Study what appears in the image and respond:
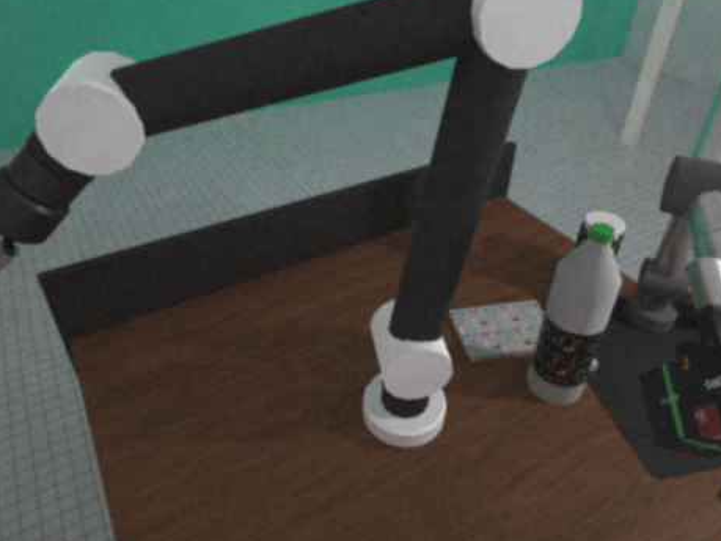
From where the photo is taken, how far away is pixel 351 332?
1028 millimetres

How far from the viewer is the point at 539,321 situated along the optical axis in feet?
3.423

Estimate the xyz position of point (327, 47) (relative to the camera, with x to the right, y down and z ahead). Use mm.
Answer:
(-31, -209, 511)

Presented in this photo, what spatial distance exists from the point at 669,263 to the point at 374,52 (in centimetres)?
71.9

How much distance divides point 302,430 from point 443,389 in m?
0.239

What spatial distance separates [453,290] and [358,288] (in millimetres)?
437

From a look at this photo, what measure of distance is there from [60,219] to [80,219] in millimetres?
2038

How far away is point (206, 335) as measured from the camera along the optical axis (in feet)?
3.330

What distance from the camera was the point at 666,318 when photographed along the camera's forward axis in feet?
3.345

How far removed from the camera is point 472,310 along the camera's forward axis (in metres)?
1.064

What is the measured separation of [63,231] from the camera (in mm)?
2345

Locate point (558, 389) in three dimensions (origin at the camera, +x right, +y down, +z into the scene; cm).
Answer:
(31.1, 18.6, 88.9)

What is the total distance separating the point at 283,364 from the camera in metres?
0.966

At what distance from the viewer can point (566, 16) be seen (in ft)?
1.601

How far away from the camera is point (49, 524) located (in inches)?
54.54

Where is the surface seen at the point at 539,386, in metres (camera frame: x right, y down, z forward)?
(0.288, 0.185, 0.909)
